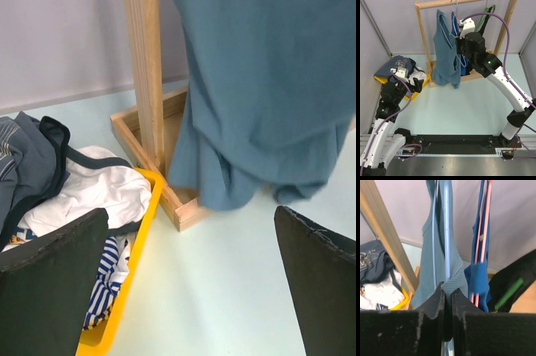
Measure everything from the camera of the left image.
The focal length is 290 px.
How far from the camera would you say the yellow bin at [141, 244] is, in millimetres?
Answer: 380 millimetres.
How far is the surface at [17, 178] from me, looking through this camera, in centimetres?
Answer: 36.7 centimetres.
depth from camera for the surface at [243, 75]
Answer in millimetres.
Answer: 342 millimetres.
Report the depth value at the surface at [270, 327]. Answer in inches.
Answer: 14.9 inches.
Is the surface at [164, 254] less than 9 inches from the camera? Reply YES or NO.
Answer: NO.
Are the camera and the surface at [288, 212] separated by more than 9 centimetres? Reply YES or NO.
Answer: YES.
